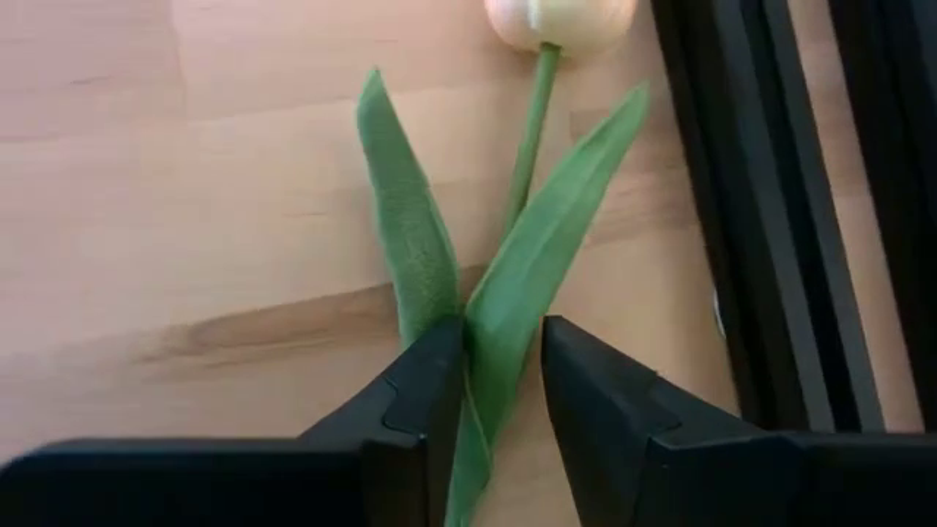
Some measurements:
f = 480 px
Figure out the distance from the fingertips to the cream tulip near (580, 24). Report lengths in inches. 2.8 in
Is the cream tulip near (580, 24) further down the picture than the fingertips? nope
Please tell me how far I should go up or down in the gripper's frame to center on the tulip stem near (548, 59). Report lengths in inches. 2.4 in up
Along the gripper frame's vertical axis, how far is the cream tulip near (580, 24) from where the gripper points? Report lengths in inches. 2.7 in up
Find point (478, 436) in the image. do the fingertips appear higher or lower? higher
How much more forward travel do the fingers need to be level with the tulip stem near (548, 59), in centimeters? 2.4 cm
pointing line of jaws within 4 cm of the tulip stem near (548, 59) nope
